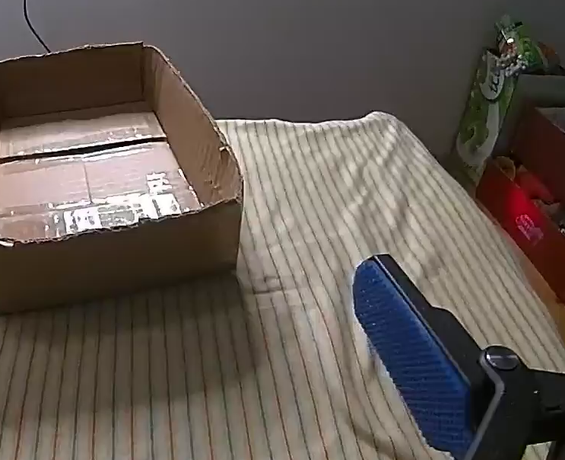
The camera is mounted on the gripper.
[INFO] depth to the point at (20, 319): 24.6 cm
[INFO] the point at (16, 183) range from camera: 32.8 cm
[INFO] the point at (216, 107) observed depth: 75.3 cm
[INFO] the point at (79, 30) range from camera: 60.8 cm
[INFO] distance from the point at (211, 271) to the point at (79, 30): 51.9 cm
